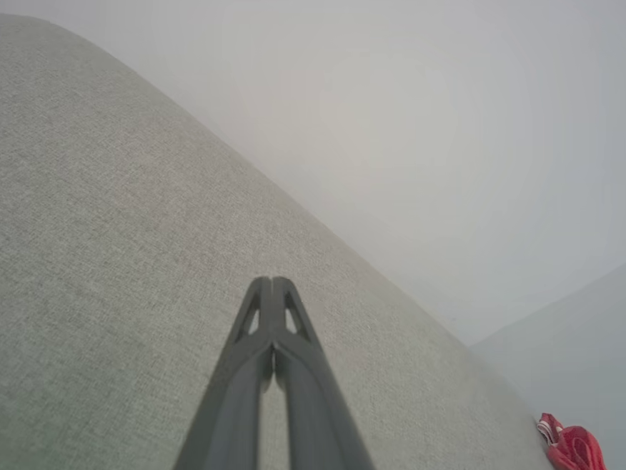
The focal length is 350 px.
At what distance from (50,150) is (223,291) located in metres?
0.14

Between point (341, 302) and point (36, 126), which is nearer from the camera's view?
point (36, 126)

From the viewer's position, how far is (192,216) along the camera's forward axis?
245 mm

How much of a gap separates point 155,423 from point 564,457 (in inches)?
18.83

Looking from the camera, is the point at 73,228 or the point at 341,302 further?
the point at 341,302

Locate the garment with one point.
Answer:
[576,457]

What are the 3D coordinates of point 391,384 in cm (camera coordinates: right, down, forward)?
(5.8, 11.3, 27.3)

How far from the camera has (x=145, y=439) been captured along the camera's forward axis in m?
0.15

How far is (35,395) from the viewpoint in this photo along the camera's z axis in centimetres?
12.6

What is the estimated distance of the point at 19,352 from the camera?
13.1 centimetres

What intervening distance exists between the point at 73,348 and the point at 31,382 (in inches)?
0.81

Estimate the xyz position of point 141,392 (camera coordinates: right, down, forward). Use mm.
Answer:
(-79, 73, 155)

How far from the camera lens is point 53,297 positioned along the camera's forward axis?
0.15m

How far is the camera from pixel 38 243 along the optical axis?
161 millimetres

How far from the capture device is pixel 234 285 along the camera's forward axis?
0.753 feet

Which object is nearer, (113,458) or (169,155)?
(113,458)

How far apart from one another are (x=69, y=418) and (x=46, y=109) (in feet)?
0.67

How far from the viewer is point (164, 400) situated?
159 mm
